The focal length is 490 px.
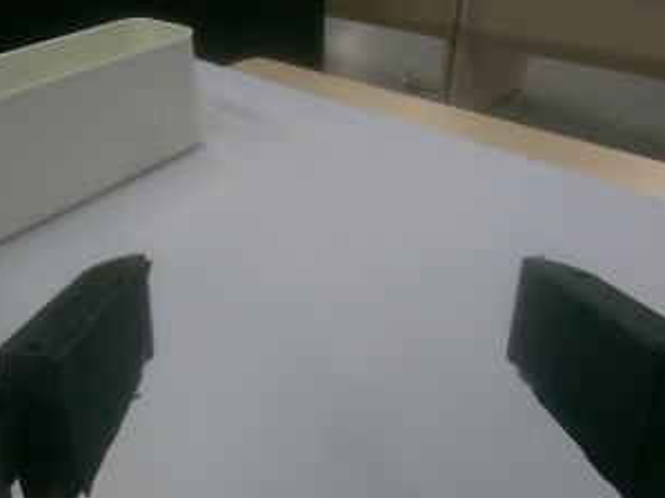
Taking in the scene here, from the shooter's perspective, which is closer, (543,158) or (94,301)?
(94,301)

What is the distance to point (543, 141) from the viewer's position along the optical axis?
464mm

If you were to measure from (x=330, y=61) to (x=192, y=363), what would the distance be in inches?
98.67

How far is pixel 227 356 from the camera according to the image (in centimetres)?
24.4

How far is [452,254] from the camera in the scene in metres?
0.31

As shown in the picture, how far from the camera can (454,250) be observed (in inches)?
12.22

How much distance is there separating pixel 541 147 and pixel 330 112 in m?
0.20

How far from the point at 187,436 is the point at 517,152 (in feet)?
1.22

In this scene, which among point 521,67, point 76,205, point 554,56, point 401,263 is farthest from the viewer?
point 521,67

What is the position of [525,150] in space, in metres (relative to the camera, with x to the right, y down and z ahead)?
(0.173, -0.089, 0.452)

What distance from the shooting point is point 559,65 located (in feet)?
7.82

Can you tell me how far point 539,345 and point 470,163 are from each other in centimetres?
32.5

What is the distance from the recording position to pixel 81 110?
32.2cm

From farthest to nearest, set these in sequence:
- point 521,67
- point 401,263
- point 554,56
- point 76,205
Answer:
point 521,67 → point 554,56 → point 76,205 → point 401,263

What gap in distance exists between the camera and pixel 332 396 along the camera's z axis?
227 millimetres

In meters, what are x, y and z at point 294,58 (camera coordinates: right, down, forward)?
(-0.118, -0.585, 1.480)

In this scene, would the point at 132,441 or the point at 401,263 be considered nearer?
the point at 132,441

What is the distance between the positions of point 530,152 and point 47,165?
397mm

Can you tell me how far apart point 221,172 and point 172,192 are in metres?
0.04

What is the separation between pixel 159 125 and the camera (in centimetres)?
37.6

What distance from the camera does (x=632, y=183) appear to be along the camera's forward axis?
15.89 inches

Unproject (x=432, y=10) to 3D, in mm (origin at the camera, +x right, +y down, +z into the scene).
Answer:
(342, -826, 1702)

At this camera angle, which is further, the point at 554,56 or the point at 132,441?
the point at 554,56
